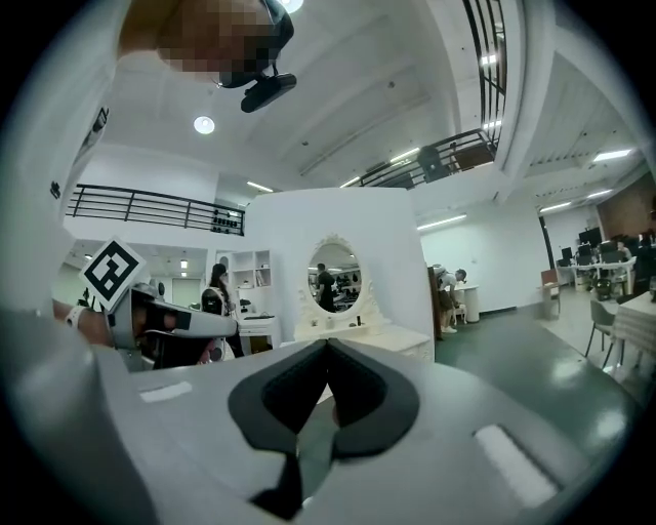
1. I'd like the distance from the camera to point [315, 356]. (Unit: feet) Answer in a sentence.
From the lens, point [315, 356] is about 0.3 ft away.
2. Would point [227, 307] be farther from the viewpoint than point [227, 155]?
no
3. Find the depth of point [368, 214]. (Unit: feet) Answer in a sentence.
In camera coordinates, point [368, 214] has a depth of 5.1 ft.
4. Is point [230, 217] nearer than 30 ft to the camera or not?
yes
